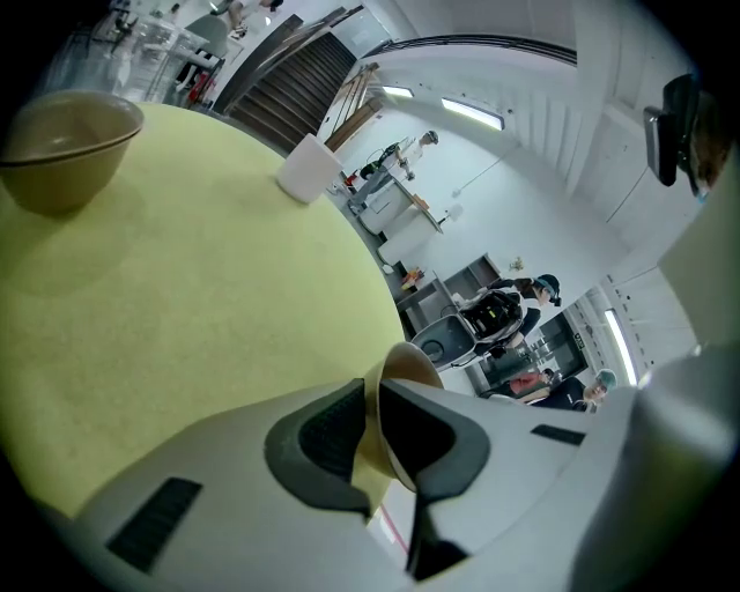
If I'm looking through this camera, how far away is the white cup at (310, 169)? Roughly is fine. Say it as you would aloud.
Twenty-two centimetres.
I want to know how far the point at (280, 337) is from the camera. Roughly is fine. Say it as you would aloud.
Twelve centimetres.
farther from camera: the point at (471, 150) or the point at (361, 360)?
The point at (471, 150).
From the camera, how far is the point at (433, 200)? Roughly is fine. Say it as you would aloud.
Two hundred nineteen centimetres.
the depth at the point at (397, 215)? Roughly is fine. Say it as you would aloud.
Two hundred twenty-four centimetres.
Give me the range from the camera to the point at (453, 157). Roughly is fine. Say it as you would aloud.
Two hundred seven centimetres.
Depth of the point at (220, 338) from the viewer? Roughly is fine. Say it as you would aloud.
Eight centimetres.
